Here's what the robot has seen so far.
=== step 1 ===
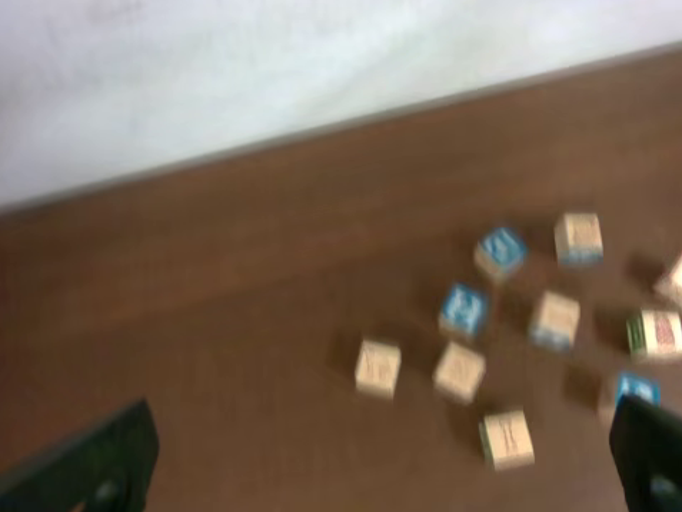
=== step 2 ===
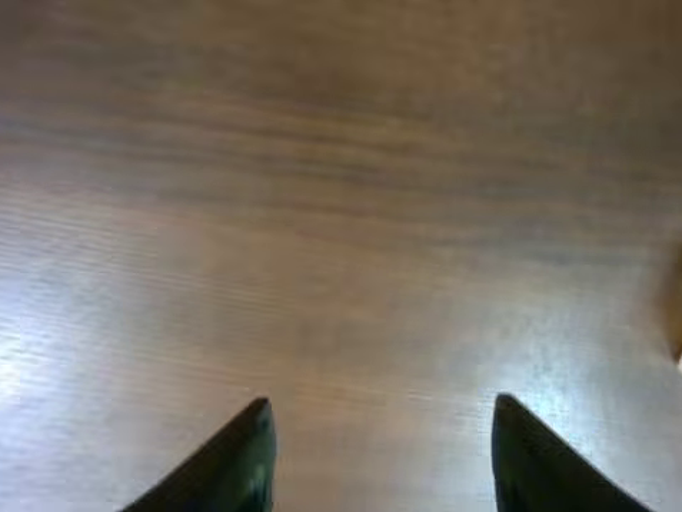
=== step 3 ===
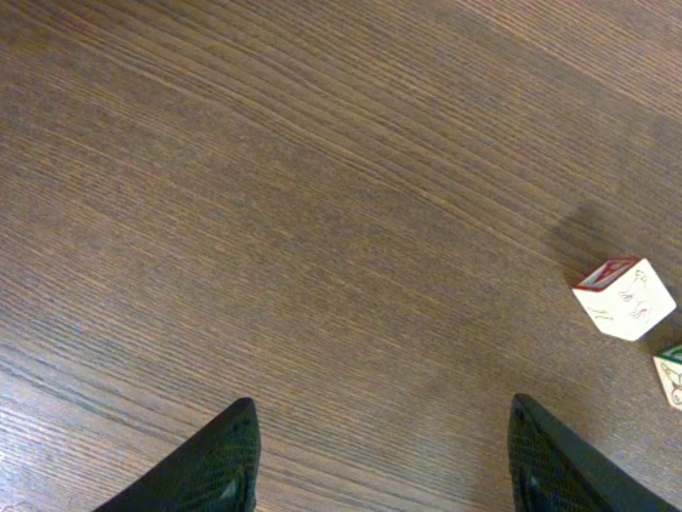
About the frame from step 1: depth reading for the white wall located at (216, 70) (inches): 16
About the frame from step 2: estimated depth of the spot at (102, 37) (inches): 5
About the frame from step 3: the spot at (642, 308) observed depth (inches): 8
